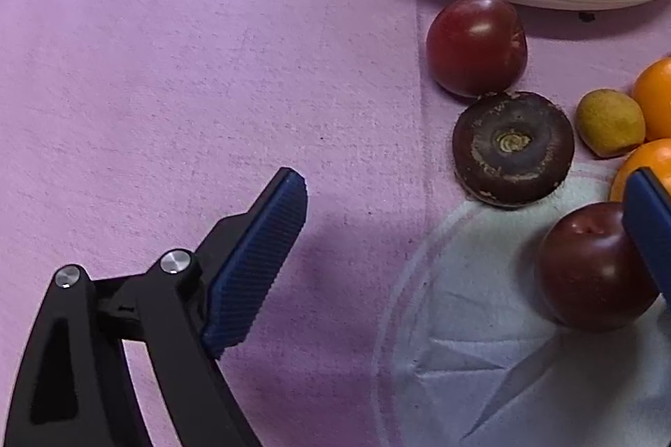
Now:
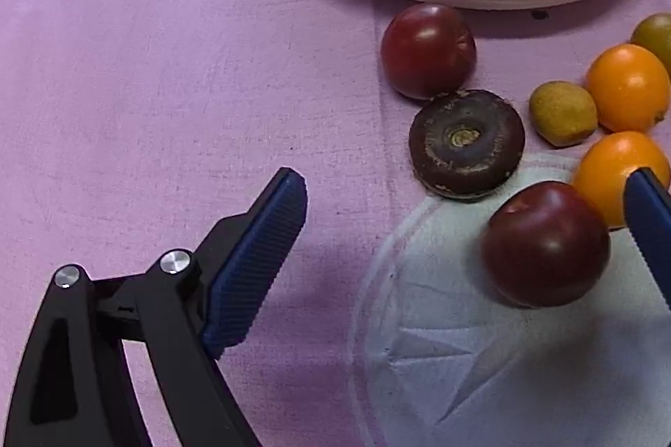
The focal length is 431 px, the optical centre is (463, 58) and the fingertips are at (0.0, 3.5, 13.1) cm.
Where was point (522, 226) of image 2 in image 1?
[578, 246]
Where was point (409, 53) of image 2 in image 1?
[460, 47]
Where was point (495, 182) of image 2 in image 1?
[544, 192]
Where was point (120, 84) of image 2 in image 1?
[136, 54]
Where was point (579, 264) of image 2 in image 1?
[630, 288]
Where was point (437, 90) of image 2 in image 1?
[486, 89]
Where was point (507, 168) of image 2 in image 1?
[556, 178]
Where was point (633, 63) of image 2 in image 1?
out of view
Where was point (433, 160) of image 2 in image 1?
[480, 165]
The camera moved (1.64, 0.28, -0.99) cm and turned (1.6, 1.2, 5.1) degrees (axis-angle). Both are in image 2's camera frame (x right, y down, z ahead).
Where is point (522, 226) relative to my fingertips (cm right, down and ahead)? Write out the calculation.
Match in image 1: (578, 246)
Lens distortion: too large to triangulate
Estimated depth ~ 11.8 cm
Right of the camera ~ 1.7 cm
Down from the camera ~ 4.9 cm
From the fingertips = (right, down, depth) - fingertips = (1.7, 4.9, 11.8) - (0.0, 3.5, 13.1) = (1.7, 1.4, -1.3) cm
Is that point where the fingertips would close? maybe
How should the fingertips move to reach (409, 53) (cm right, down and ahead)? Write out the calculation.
Match in image 1: (460, 47)
Lens distortion: small
With the camera's turn undone = (460, 47) rotated by (-1.6, -1.2, -5.1) degrees = (451, 60)
Parallax in x = 451 - 409 = 42 px
Pixels from centre = 451 - 463 = -12 px
Depth = (focal length * move right - pixels from centre * move ahead) / parallax = (431 * 1.64 - (-12) * (-0.99)) / 42 = (706.84 - 11.88) / 42 = 694.96 / 42 = 16.5 cm
Right of the camera = (x - centre x) * depth / focal length = (409 - 463) * 16.5 / 431 = -2.1 cm
Down from the camera = (y - centre y) * depth / focal length = (53 - 58) * 16.5 / 431 = -0.2 cm
From the fingertips = (right, down, depth) - fingertips = (-2.1, -0.2, 16.5) - (0.0, 3.5, 13.1) = (-2.1, -3.7, 3.4) cm
Is that point where the fingertips would close? no
